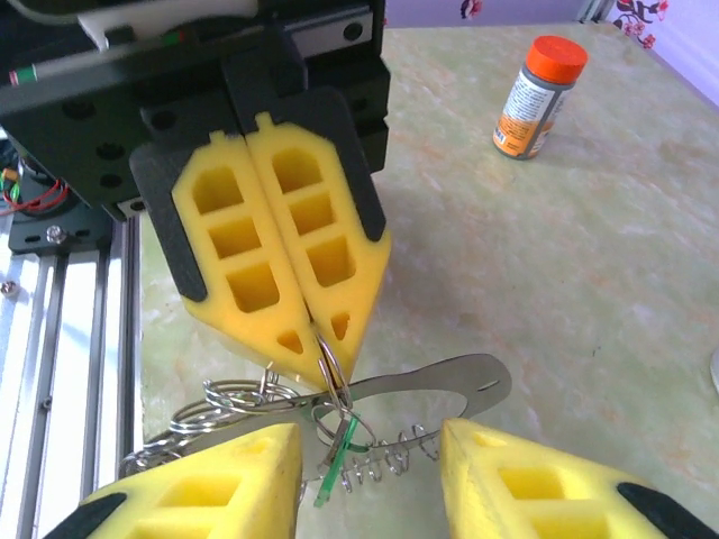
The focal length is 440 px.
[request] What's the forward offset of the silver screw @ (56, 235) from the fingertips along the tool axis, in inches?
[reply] 9.6 inches.
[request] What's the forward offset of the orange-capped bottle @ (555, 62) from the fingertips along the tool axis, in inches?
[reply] 13.9 inches.
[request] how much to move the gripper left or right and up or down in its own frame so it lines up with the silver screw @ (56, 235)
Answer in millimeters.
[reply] Left by 238 millimeters; down by 43 millimeters.
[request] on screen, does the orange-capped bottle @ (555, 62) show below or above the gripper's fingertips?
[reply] Above.
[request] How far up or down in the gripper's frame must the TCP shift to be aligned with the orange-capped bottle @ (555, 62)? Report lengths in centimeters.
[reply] Up by 7.9 centimeters.
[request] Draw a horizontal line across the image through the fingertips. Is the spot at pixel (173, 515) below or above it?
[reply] Below.
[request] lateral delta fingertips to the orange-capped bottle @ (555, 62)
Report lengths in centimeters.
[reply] Right by 16.7 centimeters.
